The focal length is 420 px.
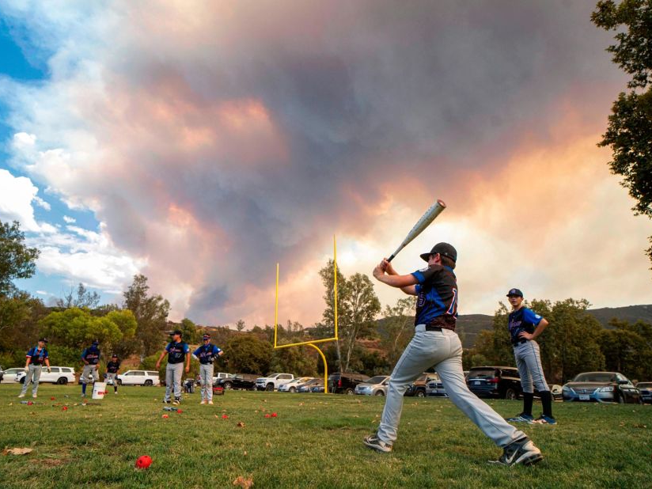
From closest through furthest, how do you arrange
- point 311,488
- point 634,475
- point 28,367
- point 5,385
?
point 311,488 → point 634,475 → point 28,367 → point 5,385

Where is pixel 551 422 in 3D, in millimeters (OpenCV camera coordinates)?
(3980, 3141, 7594)

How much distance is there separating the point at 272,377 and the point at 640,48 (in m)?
38.3

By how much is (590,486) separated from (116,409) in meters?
9.03

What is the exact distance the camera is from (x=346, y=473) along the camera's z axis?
348cm

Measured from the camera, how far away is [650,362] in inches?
2379

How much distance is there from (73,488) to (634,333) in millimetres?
77049

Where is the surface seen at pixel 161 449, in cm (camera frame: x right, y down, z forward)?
(-170, 210, 431)

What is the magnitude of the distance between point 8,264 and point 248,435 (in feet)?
177

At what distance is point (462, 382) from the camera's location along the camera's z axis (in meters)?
4.54

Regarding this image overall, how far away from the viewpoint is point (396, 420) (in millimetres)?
4707

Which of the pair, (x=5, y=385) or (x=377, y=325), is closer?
(x=5, y=385)

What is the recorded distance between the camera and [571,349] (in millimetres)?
53784

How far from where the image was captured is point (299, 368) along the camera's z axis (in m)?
61.8

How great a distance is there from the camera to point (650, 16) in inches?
615

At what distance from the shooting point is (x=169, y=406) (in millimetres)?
10191

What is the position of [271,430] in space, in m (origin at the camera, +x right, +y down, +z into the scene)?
(-0.76, 2.61, 5.92)

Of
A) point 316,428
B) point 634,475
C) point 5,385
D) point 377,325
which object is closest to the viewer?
point 634,475

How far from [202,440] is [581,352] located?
205ft

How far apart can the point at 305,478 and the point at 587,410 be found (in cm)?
1151

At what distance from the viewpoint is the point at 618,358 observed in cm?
6319

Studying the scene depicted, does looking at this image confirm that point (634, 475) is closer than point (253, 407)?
Yes

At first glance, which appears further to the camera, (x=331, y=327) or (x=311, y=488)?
(x=331, y=327)
